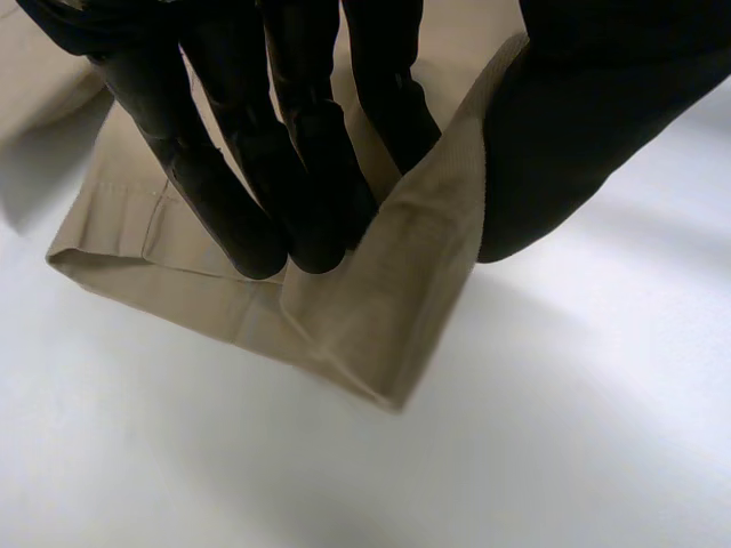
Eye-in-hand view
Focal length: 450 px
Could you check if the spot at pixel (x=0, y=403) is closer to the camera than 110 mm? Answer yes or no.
no

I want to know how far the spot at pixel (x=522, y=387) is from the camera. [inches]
Around 9.4 in.

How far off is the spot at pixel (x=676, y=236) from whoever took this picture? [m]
The depth is 0.262 m.

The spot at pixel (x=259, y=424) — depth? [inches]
About 9.7 in.

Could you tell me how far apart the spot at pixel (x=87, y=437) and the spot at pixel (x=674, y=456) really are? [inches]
Just about 12.4 in.

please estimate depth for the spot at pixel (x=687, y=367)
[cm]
It's 23.6 cm away.

